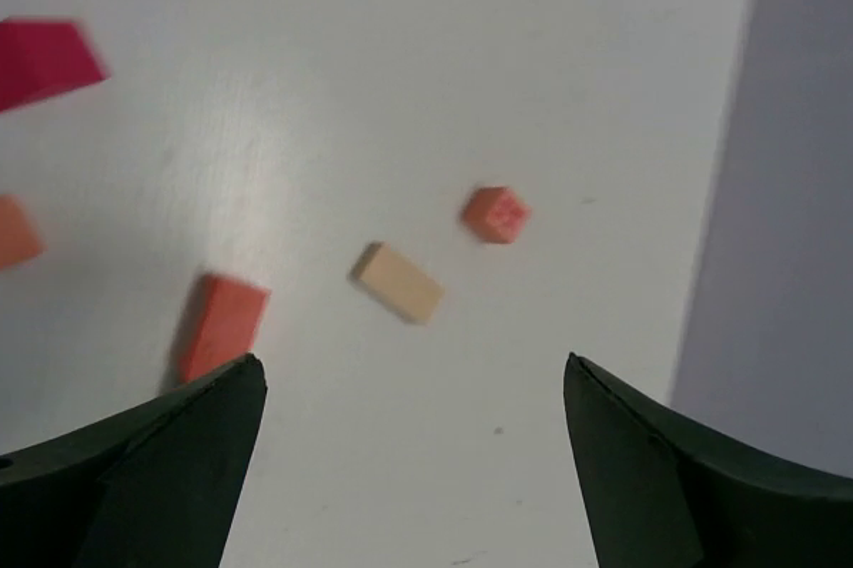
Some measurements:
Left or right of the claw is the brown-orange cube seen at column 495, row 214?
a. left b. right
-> b
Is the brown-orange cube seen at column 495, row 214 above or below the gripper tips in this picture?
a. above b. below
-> a
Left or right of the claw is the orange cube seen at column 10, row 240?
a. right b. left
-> b
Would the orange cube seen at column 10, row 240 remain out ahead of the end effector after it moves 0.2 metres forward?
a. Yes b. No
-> b
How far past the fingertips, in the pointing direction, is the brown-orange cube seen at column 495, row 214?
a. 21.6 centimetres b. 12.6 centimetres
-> a
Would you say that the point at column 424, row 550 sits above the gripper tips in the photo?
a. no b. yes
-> a
